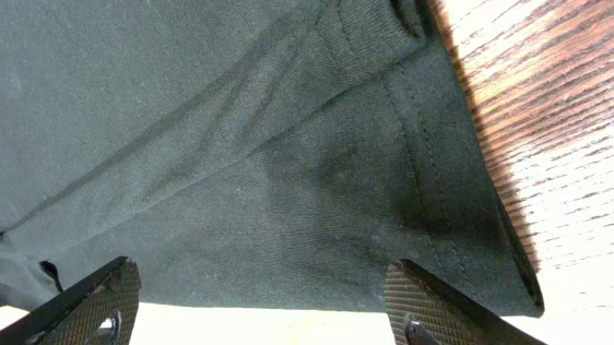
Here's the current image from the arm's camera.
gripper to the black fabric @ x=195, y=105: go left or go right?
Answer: Left.
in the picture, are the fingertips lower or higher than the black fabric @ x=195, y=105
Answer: The fingertips are lower in the picture.
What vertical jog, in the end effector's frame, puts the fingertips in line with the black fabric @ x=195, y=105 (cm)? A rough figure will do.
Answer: The gripper should go 2 cm up.
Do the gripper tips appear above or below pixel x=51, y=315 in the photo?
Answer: The gripper tips appear above pixel x=51, y=315 in the photo.
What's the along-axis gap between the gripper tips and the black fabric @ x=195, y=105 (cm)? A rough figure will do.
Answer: Looks like 8 cm.
